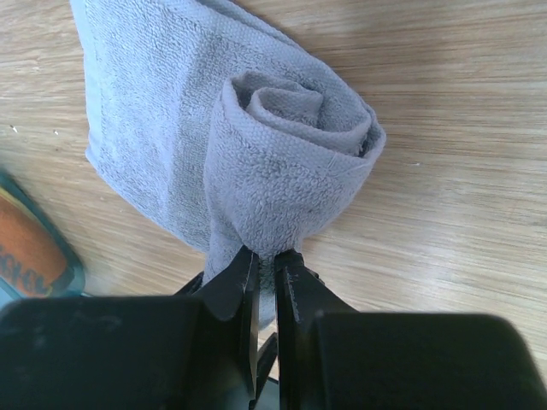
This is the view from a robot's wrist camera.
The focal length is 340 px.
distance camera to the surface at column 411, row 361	3.0 cm
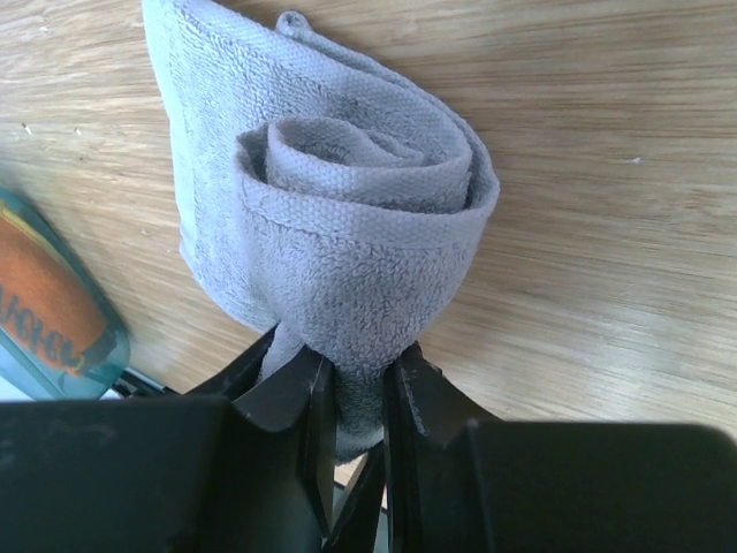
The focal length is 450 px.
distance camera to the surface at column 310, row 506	6.5 cm
